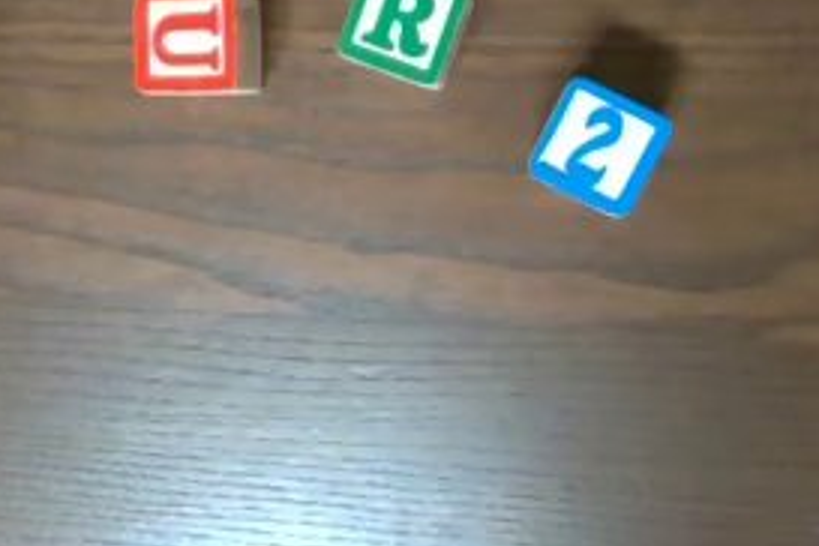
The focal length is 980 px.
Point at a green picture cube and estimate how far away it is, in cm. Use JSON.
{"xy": [403, 31], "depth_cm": 27.0}
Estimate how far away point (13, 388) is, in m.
0.33
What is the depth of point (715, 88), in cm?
28.6
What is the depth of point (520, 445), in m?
0.30
